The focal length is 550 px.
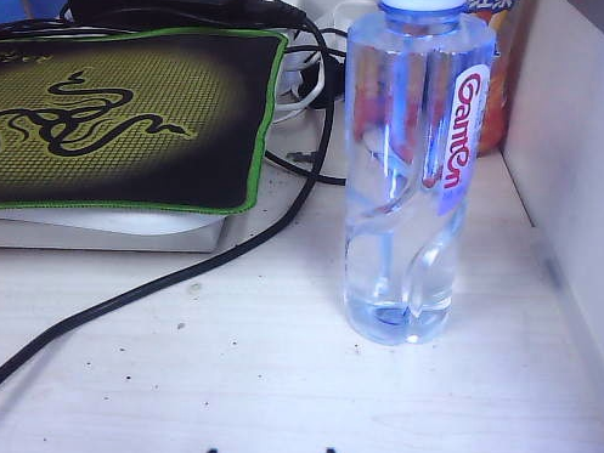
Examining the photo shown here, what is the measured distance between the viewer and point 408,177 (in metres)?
0.224

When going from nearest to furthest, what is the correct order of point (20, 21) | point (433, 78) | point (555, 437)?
point (433, 78)
point (555, 437)
point (20, 21)

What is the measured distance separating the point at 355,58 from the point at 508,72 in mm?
246

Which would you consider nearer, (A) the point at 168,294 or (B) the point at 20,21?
(A) the point at 168,294

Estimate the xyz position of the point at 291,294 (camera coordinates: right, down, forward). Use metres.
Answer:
(-0.006, 0.039, 0.317)

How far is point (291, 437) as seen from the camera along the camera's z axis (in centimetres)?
24.4

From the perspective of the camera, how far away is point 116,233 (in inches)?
12.44

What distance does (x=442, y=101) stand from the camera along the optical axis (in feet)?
0.666

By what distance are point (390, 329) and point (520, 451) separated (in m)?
0.080

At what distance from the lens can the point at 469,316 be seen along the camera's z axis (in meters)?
0.298

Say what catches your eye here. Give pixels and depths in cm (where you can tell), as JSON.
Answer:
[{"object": "green snake emblem", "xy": [86, 122], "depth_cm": 35.0}, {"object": "black cable", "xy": [171, 275]}]

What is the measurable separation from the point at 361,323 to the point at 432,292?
4.1cm

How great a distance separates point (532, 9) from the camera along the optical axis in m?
0.378

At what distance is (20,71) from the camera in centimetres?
42.1

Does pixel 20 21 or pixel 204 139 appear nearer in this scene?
pixel 204 139

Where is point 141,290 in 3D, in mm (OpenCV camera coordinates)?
(-91, 37, 319)

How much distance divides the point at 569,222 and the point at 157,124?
250mm

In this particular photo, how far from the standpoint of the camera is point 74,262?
1.128 feet
